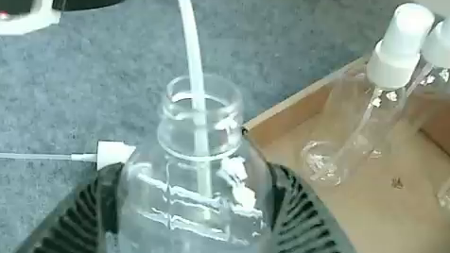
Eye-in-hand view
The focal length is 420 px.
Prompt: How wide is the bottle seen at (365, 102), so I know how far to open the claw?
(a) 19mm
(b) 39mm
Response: (b) 39mm

